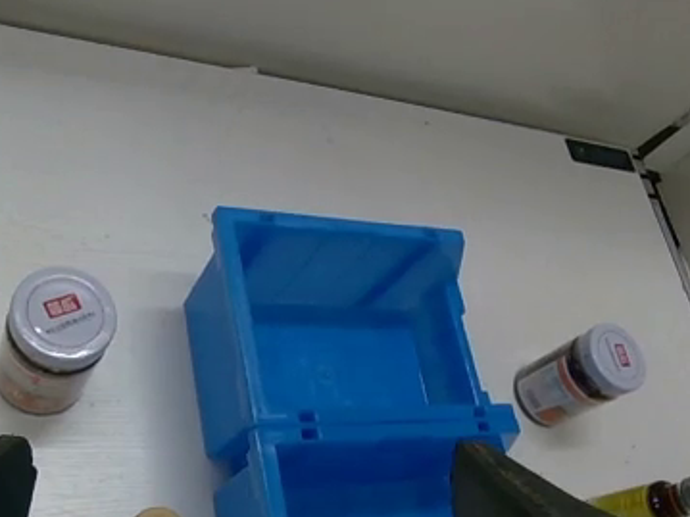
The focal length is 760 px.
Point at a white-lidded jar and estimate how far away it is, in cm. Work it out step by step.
Position in the image: (62, 314)
Edges: (3, 327), (103, 356)
Apparent span = √((103 − 3)² + (356 − 327)²) = 104 px
Physical span ≈ 5.8 cm
Distance = focal length × physical span ÷ apparent span = 760 × 5.8 ÷ 104 = 42.4 cm
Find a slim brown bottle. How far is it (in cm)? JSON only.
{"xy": [660, 506], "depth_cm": 55.8}
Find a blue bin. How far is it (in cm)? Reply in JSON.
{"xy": [323, 320], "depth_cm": 63.4}
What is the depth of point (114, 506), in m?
0.505
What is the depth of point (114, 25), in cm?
65.0
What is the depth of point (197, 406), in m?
0.557
